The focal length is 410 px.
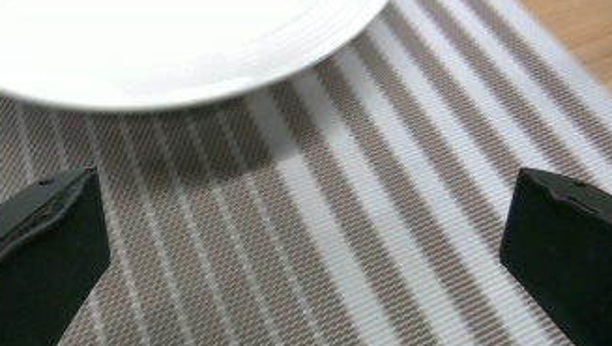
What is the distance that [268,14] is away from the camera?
188 millimetres

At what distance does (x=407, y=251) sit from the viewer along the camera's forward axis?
0.145 meters

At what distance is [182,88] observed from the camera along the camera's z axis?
0.127m

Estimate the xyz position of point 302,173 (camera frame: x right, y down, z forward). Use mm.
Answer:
(-2, 0, 157)

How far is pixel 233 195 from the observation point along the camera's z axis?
0.491 ft

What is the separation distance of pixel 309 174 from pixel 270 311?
0.053 meters

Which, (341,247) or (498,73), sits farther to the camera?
(498,73)

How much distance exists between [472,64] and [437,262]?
99 millimetres

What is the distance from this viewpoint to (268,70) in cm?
13.3

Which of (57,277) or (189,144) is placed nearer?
(57,277)

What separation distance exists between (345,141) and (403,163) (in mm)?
24

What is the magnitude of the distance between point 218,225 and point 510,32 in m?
0.167

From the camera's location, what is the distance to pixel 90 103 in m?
0.120

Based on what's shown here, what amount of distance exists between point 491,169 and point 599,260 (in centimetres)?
9.9

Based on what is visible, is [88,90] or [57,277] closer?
[57,277]

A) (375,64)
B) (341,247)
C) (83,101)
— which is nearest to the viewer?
(83,101)

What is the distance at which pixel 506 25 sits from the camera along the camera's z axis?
0.677 feet

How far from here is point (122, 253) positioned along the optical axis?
0.443 ft

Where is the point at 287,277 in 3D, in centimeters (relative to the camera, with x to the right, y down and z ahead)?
(-0.7, 3.6, 13.6)

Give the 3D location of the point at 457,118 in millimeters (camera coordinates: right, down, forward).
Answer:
(63, -23, 176)

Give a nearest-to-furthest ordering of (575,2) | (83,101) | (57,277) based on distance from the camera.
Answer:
(57,277), (83,101), (575,2)

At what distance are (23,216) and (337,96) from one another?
0.439ft

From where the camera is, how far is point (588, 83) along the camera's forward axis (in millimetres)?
192
